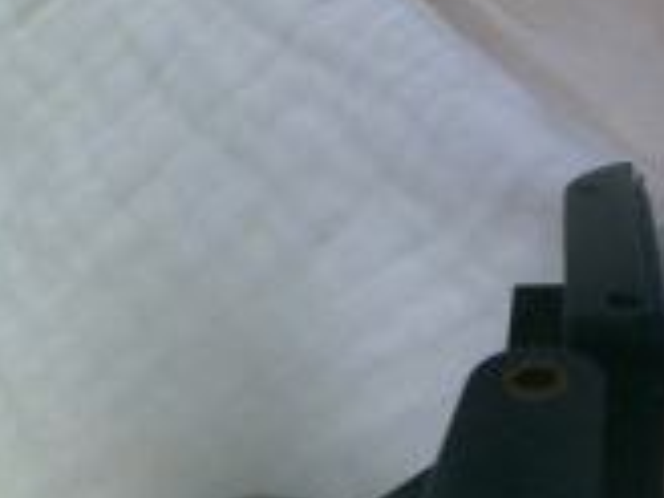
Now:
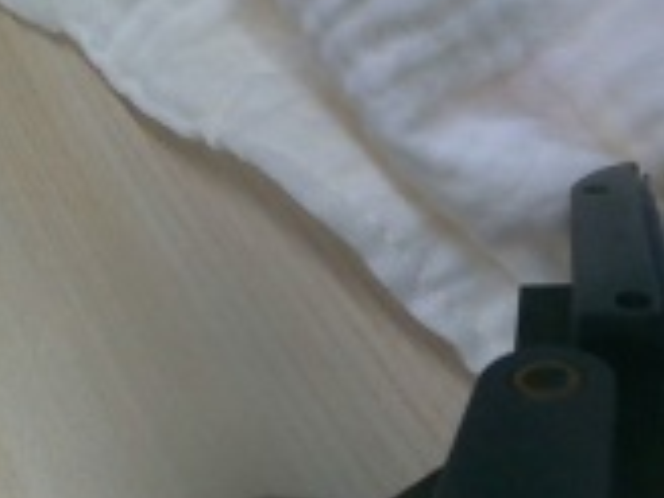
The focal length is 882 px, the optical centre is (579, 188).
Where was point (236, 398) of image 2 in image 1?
out of view
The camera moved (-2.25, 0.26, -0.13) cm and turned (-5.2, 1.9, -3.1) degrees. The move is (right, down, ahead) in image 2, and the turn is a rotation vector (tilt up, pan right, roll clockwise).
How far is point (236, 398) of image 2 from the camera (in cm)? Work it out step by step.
Match in image 1: out of view, so can't triangulate
Depth by eye ≈ 12.0 cm
